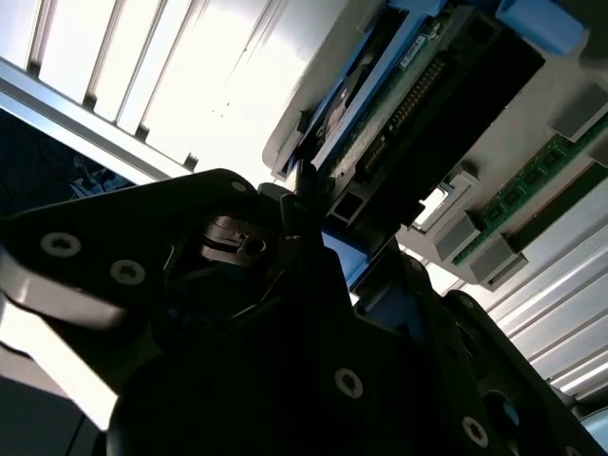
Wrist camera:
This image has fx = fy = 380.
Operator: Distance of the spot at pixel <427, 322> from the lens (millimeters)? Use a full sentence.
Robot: The estimated depth of the spot at pixel <427, 322> from the camera is 92mm.
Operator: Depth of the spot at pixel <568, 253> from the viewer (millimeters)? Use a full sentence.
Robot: From where the picture was taken, the spot at pixel <568, 253> is about 294mm away.
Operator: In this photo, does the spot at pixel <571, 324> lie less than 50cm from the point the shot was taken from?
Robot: yes
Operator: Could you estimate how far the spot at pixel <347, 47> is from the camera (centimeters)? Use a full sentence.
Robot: The distance between the lens and the spot at pixel <347, 47> is 22.2cm.
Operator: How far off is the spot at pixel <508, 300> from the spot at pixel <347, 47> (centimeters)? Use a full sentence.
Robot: In the real scene, the spot at pixel <347, 47> and the spot at pixel <508, 300> are separated by 25.0cm, point to point.
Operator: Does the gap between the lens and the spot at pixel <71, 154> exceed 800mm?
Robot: yes
